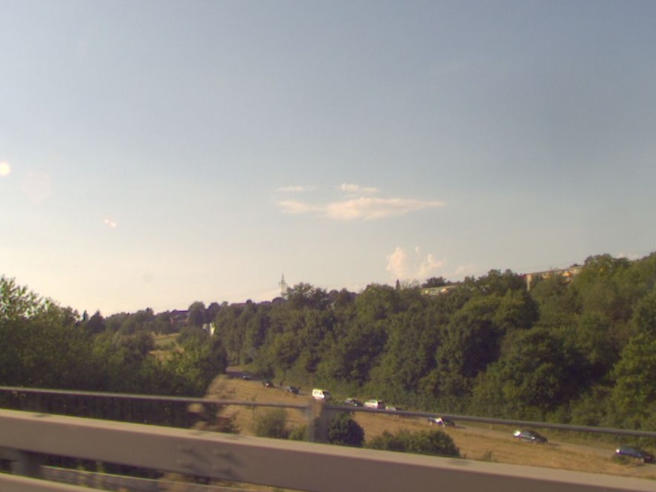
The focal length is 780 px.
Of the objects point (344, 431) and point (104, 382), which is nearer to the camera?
point (104, 382)

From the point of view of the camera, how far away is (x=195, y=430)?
41517 mm

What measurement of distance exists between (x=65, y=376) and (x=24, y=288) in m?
7.61

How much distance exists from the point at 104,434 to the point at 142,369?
487 cm

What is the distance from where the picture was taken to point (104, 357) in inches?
1712

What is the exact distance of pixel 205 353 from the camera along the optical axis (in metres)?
45.0

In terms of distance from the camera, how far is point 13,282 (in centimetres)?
4474

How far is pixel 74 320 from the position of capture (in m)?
46.8

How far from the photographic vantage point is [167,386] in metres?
44.0

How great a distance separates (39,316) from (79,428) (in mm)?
8782

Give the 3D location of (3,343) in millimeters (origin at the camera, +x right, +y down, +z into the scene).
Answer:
(-17212, 4958, 39147)

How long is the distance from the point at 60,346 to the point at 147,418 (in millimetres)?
8504

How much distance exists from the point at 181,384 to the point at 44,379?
8.09 m

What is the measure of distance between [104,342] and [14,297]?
695 centimetres

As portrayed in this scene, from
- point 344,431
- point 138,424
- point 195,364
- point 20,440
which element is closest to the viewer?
point 20,440

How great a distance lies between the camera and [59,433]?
37.7m

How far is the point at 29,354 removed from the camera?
44034 millimetres

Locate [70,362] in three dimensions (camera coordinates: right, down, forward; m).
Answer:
(-14.08, 6.10, 40.55)

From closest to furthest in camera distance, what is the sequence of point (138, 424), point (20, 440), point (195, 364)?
point (20, 440), point (138, 424), point (195, 364)

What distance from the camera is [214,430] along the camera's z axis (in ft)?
137

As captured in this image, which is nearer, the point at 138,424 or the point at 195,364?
the point at 138,424

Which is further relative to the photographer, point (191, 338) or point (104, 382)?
point (191, 338)

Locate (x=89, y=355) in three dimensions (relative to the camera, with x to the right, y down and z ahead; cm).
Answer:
(-1453, 637, 4549)
